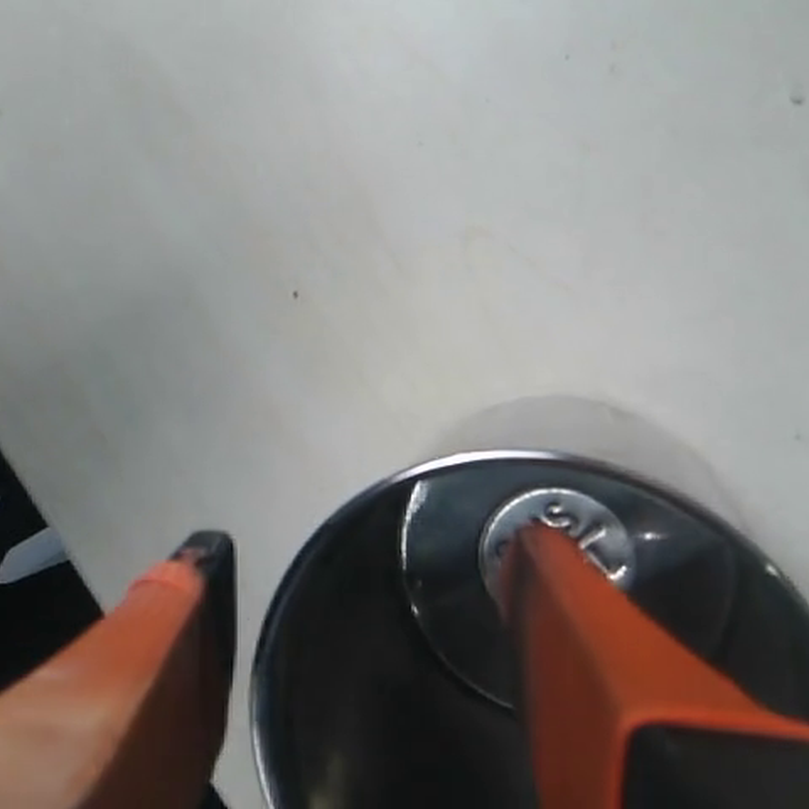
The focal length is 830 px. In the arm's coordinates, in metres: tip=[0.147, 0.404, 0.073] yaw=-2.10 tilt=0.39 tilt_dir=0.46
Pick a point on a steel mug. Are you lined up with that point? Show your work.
Steel mug: at (472, 621)
Spot straight below the gripper: (477, 467)
Gap right in the picture ≈ 0.001 m
Gap up in the picture ≈ -0.037 m
Picture right, in the arm's axes = (cos(yaw), sin(yaw)) = (cos(-2.10), sin(-2.10)) = (-0.505, -0.863)
Picture up, in the arm's axes = (-sin(yaw), cos(yaw)) = (0.863, -0.505)
Move = gap right × picture right + gap up × picture up = 0.001 × (-0.505, -0.863) + (-0.037) × (0.863, -0.505) = (-0.032, 0.018) m
Goal = tip + move = (0.147, 0.404) + (-0.032, 0.018) = (0.115, 0.422) m
Length of the move = √((-0.032)² + 0.018²) = 0.037 m
Lined up (within 0.02 m)? 0.037 ≥ 0.02, so no
